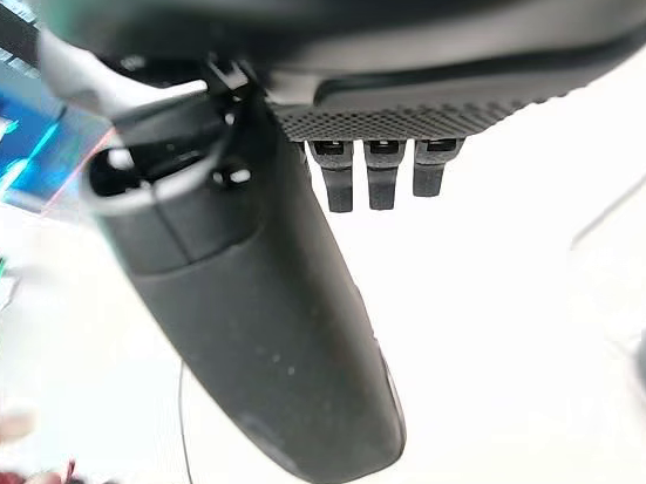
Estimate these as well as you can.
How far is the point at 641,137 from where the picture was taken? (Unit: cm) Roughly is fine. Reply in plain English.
In camera coordinates, the point at 641,137 has a depth of 74 cm.

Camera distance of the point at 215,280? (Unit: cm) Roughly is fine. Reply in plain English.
From where the picture was taken, the point at 215,280 is about 6 cm away.

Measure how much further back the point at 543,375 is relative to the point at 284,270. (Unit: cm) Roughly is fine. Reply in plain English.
The difference in camera distance, the point at 543,375 minus the point at 284,270, is 65 cm.

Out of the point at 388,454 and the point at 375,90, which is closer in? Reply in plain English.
In the comparison between the point at 388,454 and the point at 375,90, the closer to the camera is the point at 375,90.

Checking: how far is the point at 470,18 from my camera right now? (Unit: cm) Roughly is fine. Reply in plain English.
In this image, the depth of the point at 470,18 is roughly 5 cm.

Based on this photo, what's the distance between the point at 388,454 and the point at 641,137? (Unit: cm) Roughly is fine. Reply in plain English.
Going straight from the point at 388,454 to the point at 641,137 covers 98 cm.

